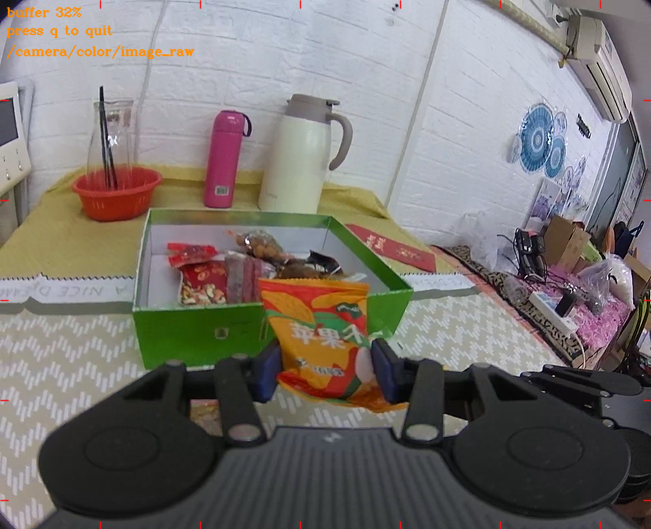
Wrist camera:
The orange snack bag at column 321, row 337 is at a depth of 15 cm.
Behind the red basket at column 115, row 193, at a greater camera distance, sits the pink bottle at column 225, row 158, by 17 cm.
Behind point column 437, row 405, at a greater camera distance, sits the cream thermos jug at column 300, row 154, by 50 cm.
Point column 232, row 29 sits 45 cm from the camera.
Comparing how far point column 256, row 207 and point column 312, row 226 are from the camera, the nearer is point column 312, row 226.
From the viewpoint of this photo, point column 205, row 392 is 9 cm away.
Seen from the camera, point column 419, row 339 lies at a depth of 37 cm.
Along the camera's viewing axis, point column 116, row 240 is 37 cm out.
